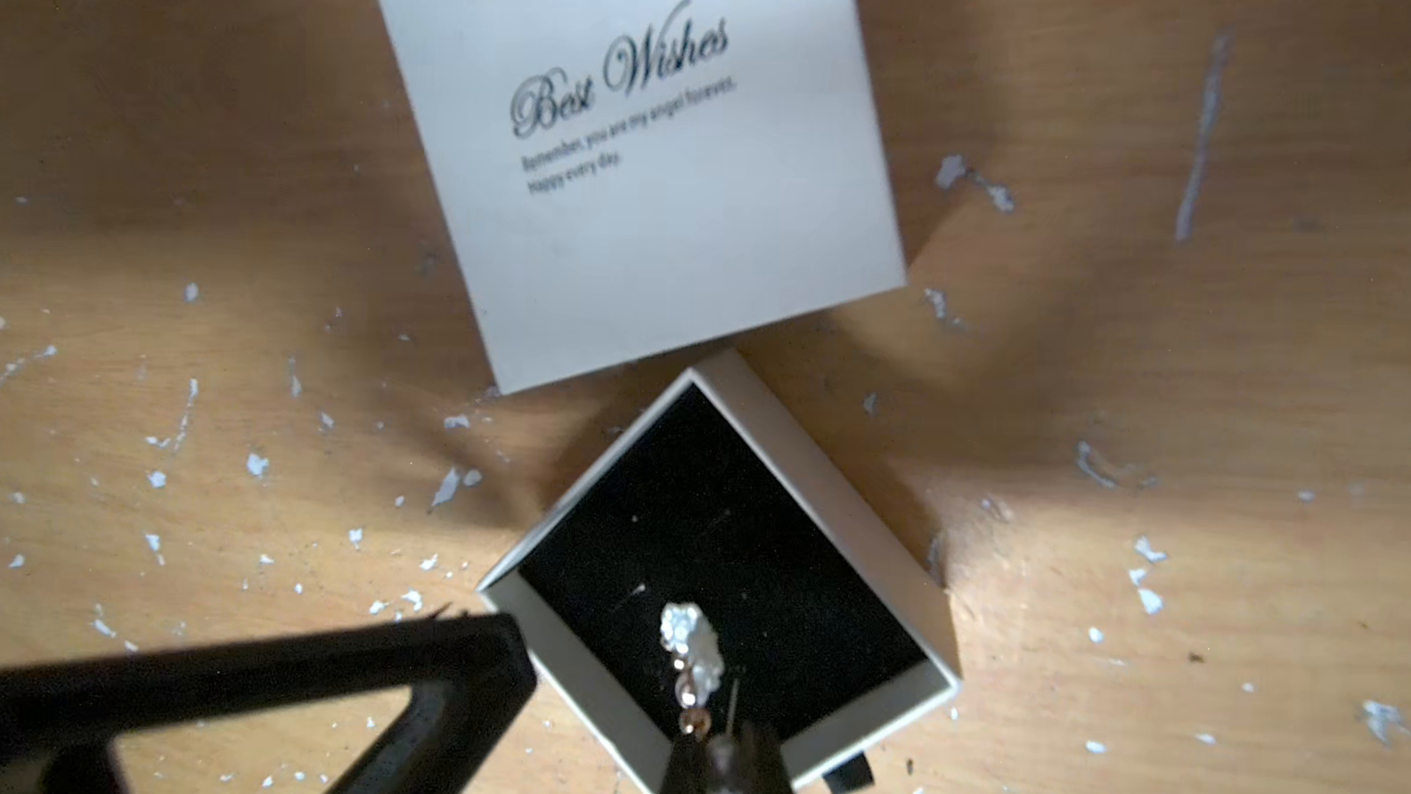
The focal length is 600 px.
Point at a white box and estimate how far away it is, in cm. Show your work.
Pixel: (662, 184)
Endpoints: (425, 154), (860, 37)
Span in pixels = √((860 − 425)² + (154 − 37)²) = 450 px
Physical span ≈ 7.7 cm
Depth = focal length × physical span / span in pixels = 600 × 7.7 / 450 = 10.3 cm
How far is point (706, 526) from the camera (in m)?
0.12
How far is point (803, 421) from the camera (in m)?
0.14
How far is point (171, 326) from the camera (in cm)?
18.8
